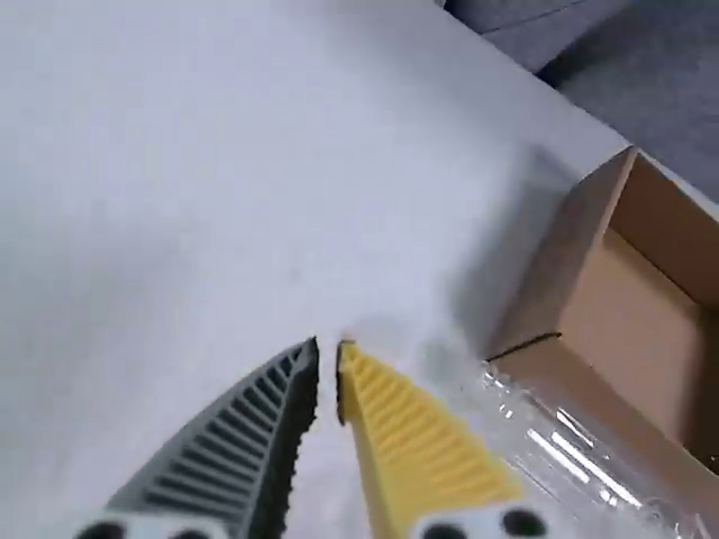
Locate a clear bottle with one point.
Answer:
[562, 450]

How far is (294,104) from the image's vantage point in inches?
11.43

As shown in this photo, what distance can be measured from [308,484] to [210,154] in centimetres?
16.1

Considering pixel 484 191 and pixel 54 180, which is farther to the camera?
pixel 484 191

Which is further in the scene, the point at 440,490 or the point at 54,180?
the point at 54,180

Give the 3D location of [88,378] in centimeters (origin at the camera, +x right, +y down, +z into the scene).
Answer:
(-10.1, 4.0, 19.0)

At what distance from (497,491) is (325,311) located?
16.0 cm

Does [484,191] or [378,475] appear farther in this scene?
[484,191]

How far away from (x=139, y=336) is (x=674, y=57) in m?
0.355

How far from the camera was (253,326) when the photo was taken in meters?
0.222

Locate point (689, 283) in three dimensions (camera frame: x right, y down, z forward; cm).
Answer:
(22.2, 0.9, 34.2)

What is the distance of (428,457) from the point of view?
0.092 meters

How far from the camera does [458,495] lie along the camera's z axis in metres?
0.083

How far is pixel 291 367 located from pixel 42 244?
146 mm

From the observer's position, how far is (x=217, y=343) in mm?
213

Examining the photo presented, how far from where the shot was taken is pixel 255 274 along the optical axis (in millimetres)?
233

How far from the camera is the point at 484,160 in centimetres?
33.1

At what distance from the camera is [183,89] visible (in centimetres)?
26.5
